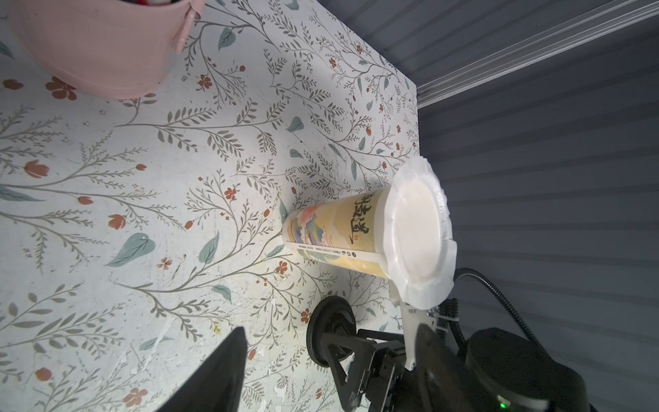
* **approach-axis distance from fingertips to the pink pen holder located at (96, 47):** 4.1 in.
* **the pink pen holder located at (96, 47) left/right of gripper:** Left.
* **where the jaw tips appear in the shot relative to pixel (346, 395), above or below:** Above.
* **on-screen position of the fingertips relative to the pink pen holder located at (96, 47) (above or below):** Below.
